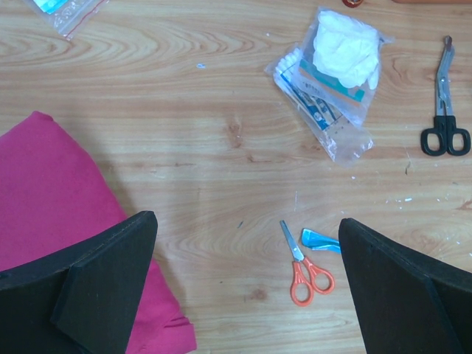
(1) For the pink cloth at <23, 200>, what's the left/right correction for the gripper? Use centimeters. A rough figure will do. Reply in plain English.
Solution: The side offset from the fingertips to the pink cloth at <23, 200> works out to 18 centimeters to the left.
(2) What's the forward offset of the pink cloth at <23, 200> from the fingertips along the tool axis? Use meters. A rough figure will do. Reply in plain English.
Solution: In the pointing direction, the distance still to close between the jaws and the pink cloth at <23, 200> is 0.06 meters.
